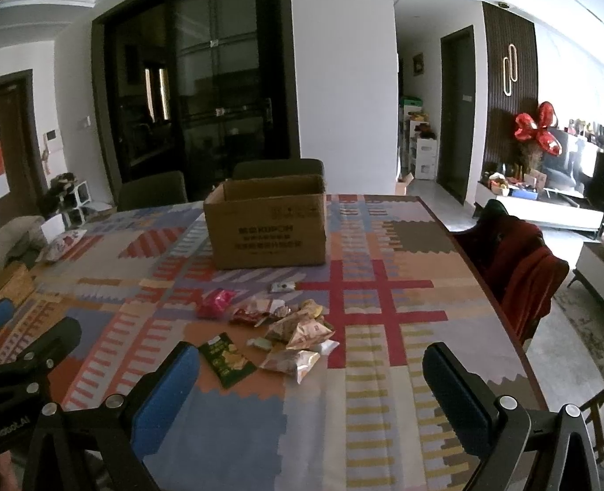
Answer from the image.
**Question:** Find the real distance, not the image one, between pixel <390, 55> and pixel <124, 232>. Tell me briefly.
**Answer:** 162.9 cm or so.

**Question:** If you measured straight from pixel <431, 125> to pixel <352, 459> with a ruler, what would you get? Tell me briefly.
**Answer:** About 408.1 cm, straight-line.

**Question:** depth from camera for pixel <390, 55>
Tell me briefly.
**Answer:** 126.1 cm or so.

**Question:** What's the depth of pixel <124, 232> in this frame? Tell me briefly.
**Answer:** Approximately 82.5 cm.

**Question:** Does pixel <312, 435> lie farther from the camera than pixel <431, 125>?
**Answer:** no

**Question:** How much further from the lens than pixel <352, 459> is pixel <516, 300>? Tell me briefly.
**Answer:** Around 18.9 cm deeper.

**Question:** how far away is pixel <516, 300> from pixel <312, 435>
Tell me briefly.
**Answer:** About 46.2 cm apart.

